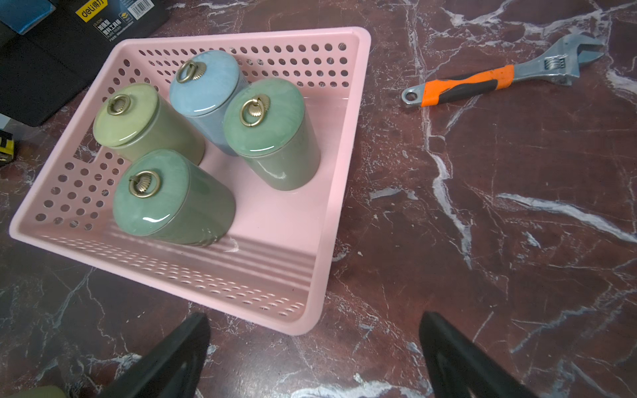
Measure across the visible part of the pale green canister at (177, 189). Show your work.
Actual size ≈ 7.7 cm
Edges: (167, 241), (184, 157)
Size in pixels = √((184 - 167)² + (241 - 157)²) = 86 px
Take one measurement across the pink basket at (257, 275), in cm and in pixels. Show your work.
Actual size ≈ 25.5 cm
Edges: (158, 288), (246, 33)
Size in pixels = √((246 - 158)² + (288 - 33)²) = 270 px
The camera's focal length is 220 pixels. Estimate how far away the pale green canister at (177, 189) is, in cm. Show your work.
Distance = focal length · actual size / size in pixels = 220 · 7.7 / 86 = 19.7 cm
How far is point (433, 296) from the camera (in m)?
0.206
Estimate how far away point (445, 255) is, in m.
0.214
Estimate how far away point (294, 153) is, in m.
0.210
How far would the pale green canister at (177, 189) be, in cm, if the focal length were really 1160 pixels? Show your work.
Distance = focal length · actual size / size in pixels = 1160 · 7.7 / 86 = 103.9 cm
